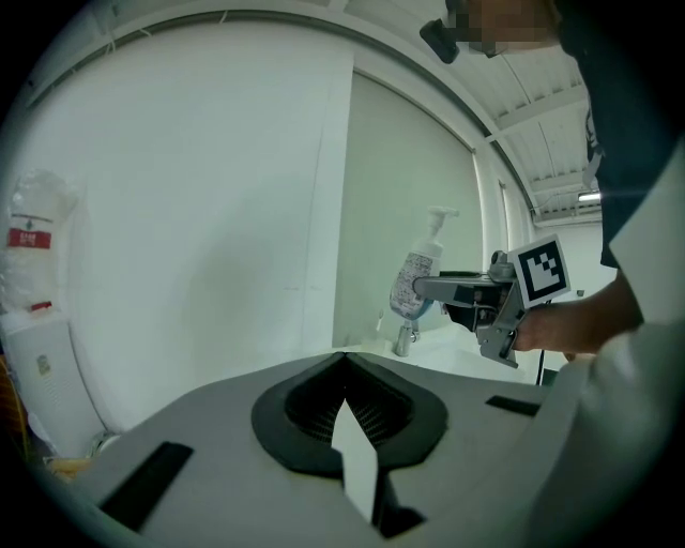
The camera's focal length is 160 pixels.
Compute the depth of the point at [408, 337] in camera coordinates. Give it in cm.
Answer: Around 52.1 centimeters
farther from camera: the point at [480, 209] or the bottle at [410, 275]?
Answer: The point at [480, 209]
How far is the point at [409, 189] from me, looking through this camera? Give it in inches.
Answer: Around 31.4 inches
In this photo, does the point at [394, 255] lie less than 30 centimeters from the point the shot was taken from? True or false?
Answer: False
